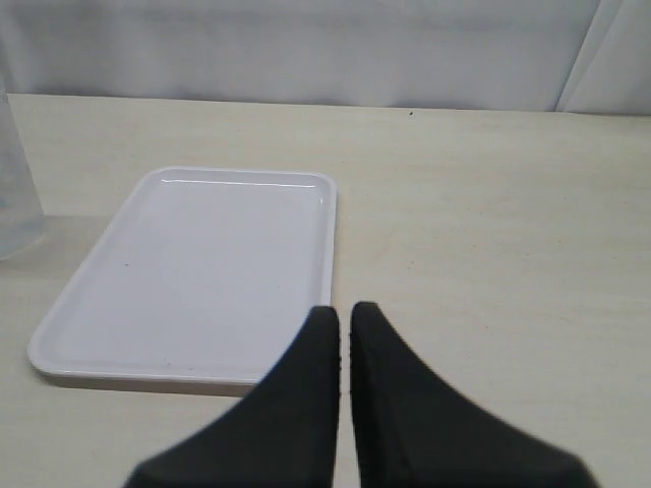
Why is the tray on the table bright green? The tray isn't green; it's white.
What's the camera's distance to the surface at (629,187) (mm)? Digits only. 560
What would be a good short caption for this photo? Dark gripper above a wooden table with an empty tray
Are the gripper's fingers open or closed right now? The gripper looks closed or very nearly so, with only a thin gap between its dark fingers.
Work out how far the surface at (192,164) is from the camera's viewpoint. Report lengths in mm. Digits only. 570
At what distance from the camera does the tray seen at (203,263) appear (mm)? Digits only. 426
